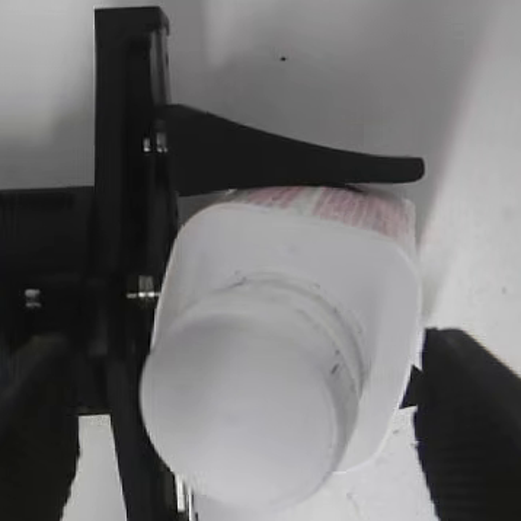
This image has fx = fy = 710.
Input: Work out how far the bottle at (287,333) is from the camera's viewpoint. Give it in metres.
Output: around 0.126m
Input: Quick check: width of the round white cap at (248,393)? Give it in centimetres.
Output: around 3.9cm
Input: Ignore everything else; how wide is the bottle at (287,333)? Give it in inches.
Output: around 2.2in
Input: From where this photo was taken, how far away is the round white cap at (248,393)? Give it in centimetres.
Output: around 12.8cm
